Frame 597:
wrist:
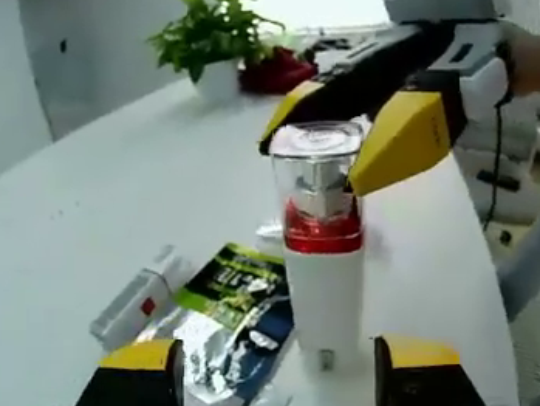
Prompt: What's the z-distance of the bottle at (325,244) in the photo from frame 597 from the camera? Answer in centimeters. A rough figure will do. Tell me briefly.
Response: Roughly 14 centimetres from the viewpoint.

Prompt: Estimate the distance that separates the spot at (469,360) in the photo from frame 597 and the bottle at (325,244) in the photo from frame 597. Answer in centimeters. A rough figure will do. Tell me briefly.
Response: About 16 centimetres.

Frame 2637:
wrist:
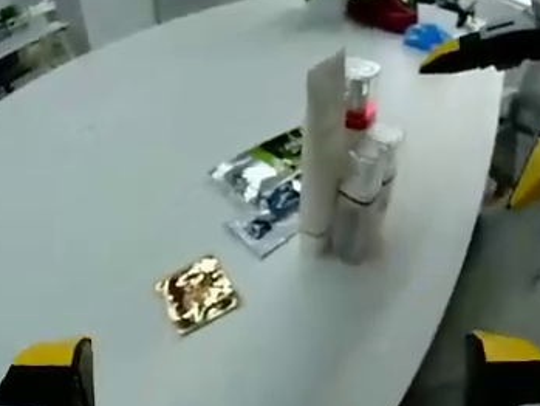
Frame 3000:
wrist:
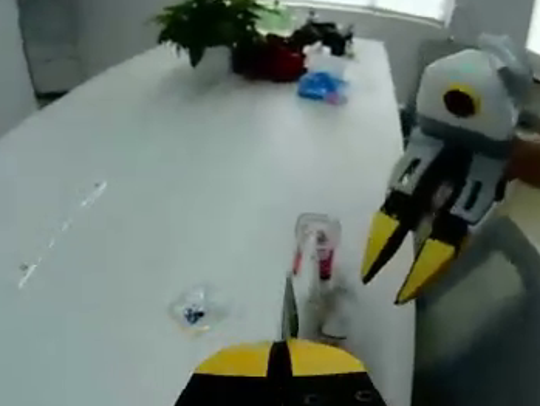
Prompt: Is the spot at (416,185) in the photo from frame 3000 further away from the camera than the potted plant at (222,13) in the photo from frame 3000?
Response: nope

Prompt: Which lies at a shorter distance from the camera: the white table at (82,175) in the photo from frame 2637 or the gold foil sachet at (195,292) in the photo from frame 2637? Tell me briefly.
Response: That's the gold foil sachet.

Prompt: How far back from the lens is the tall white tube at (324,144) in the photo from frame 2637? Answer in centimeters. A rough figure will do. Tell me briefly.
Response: 22 centimetres from the camera.

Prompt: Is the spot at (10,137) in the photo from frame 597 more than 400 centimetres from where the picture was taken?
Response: nope

